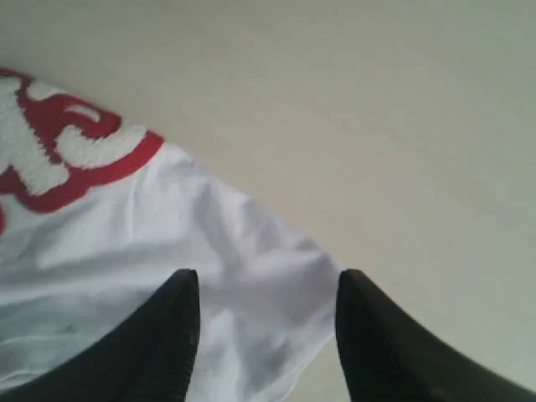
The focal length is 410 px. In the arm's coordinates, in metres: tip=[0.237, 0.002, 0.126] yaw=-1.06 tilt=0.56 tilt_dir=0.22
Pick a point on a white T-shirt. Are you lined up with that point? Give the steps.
White T-shirt: at (252, 277)
Spot straight below the gripper: (224, 276)
Offset right in the image ≈ 0.018 m
Offset up in the image ≈ -0.001 m
Image right, in the arm's axes = (cos(yaw), sin(yaw)) = (cos(-1.06), sin(-1.06)) = (0.489, -0.872)
Image up, in the arm's axes = (-sin(yaw), cos(yaw)) = (0.872, 0.489)
Move = offset right * image right + offset up * image up = 0.018 * (0.489, -0.872) + (-0.001) * (0.872, 0.489) = (0.008, -0.016) m
New position = tip + move = (0.237, 0.002) + (0.008, -0.016) = (0.245, -0.014) m
Distance to move = sqrt(0.008^2 + (-0.016)^2) = 0.018 m
Lined up (within 0.02 m)? 0.018 < 0.02, so yes
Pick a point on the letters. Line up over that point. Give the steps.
Letters: at (59, 151)
Spot straight below the gripper: (224, 276)
Offset right in the image ≈ -0.100 m
Offset up in the image ≈ 0.073 m
Image right, in the arm's axes = (cos(yaw), sin(yaw)) = (cos(-1.06), sin(-1.06)) = (0.489, -0.872)
Image up, in the arm's axes = (-sin(yaw), cos(yaw)) = (0.872, 0.489)
Move = offset right * image right + offset up * image up = -0.100 * (0.489, -0.872) + 0.073 * (0.872, 0.489) = (0.015, 0.123) m
New position = tip + move = (0.237, 0.002) + (0.015, 0.123) = (0.252, 0.125) m
Distance to move = sqrt(0.015^2 + 0.123^2) = 0.124 m
Lined up already (within 0.02 m)? 0.124 >= 0.02, so no
